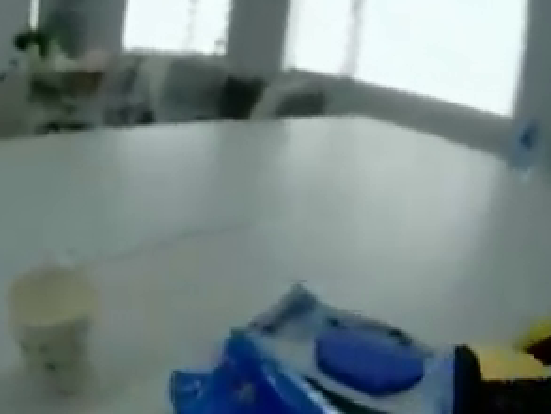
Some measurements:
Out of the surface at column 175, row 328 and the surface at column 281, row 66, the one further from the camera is the surface at column 281, row 66.
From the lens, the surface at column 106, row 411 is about 0.25 metres away.
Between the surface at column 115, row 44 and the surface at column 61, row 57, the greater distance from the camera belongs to the surface at column 115, row 44.
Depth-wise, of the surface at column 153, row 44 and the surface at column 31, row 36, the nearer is the surface at column 31, row 36.
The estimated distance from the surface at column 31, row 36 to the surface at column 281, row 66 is 2.03 metres.
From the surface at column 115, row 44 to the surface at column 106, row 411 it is 4.79 metres.
